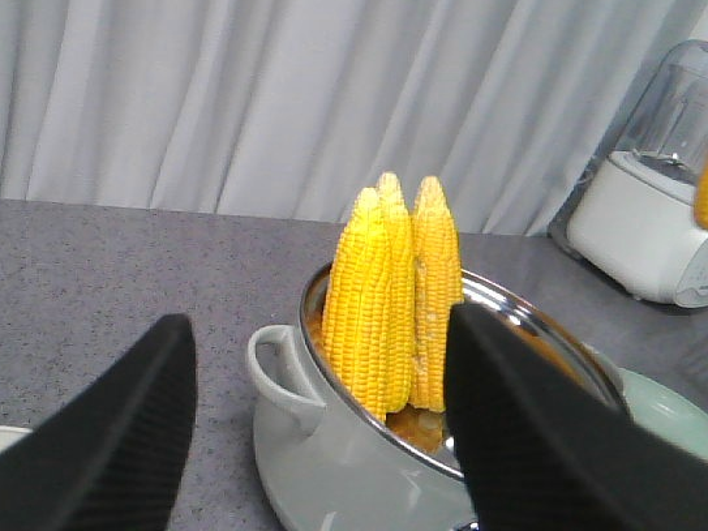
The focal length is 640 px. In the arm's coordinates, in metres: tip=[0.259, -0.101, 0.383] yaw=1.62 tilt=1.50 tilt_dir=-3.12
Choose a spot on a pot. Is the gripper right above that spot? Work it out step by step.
Pot: at (338, 472)
Going straight down, the gripper lands: below the picture
Offset right in the picture ≈ 0.083 m
Offset up in the picture ≈ 0.170 m
Picture right, in the arm's axes = (cos(yaw), sin(yaw)) = (cos(1.62), sin(1.62)) = (-0.049, 0.999)
Picture up, in the arm's axes = (-sin(yaw), cos(yaw)) = (-0.999, -0.049)
Move = offset right × picture right + offset up × picture up = 0.083 × (-0.049, 0.999) + 0.170 × (-0.999, -0.049) = (-0.174, 0.075) m
Goal = tip + move = (0.259, -0.101) + (-0.174, 0.075) = (0.085, -0.026) m
Length of the move = √((-0.174)² + 0.075²) = 0.189 m
Lined up (within 0.02 m)? 0.189 ≥ 0.02, so no
